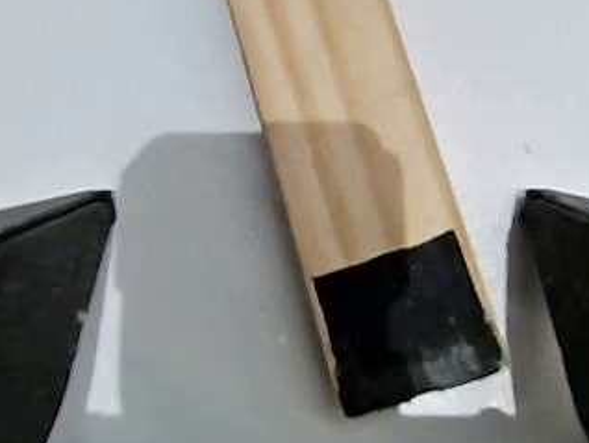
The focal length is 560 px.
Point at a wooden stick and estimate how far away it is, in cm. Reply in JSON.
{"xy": [399, 301], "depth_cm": 8.9}
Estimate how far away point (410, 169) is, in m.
0.09
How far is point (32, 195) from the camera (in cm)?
10.7
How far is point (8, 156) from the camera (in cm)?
10.8
